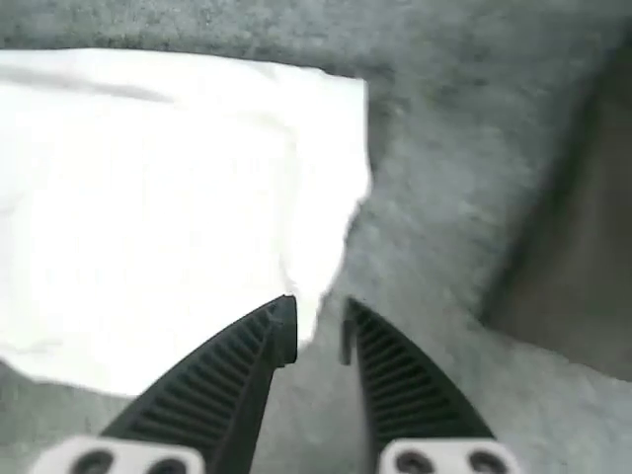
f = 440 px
the spot at pixel column 434, row 73 distance from viewpoint: 0.204 meters
distance camera to the spot at pixel column 403, row 293: 0.234 meters
the spot at pixel column 240, row 132 depth value: 0.208 meters
real distance the spot at pixel column 434, row 73 to the spot at pixel column 240, row 132: 0.093 meters
depth reading for the spot at pixel column 110, row 22: 0.200 meters
